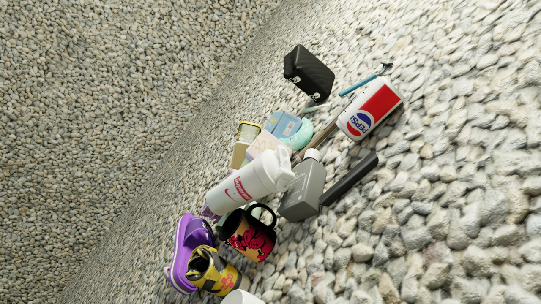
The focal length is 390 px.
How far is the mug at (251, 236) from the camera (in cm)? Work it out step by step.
Opposite edges: (227, 216), (274, 246)
Physical size across the line of sight: about 12.2 cm
Size in the image = sqrt((274 - 227)^2 + (246 - 216)^2) = 56 px
Distance from the camera = focal length * physical size / size in the image = 390 * 12.2 / 56 = 85.0 cm
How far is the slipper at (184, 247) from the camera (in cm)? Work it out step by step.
Opposite edges: (198, 217), (185, 294)
Physical size across the line of sight: about 21.3 cm
Size in the image = sqrt((198 - 185)^2 + (294 - 217)^2) = 78 px
Distance from the camera = focal length * physical size / size in the image = 390 * 21.3 / 78 = 106.5 cm
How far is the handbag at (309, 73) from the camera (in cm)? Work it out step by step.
Opposite edges: (284, 56), (330, 93)
Physical size across the line of sight: about 17.1 cm
Size in the image = sqrt((330 - 284)^2 + (93 - 56)^2) = 59 px
Distance from the camera = focal length * physical size / size in the image = 390 * 17.1 / 59 = 113.0 cm
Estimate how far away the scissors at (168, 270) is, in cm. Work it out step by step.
Opposite edges: (174, 235), (186, 295)
Physical size across the line of sight: about 16.7 cm
Size in the image = sqrt((186 - 174)^2 + (295 - 235)^2) = 61 px
Distance from the camera = focal length * physical size / size in the image = 390 * 16.7 / 61 = 106.8 cm
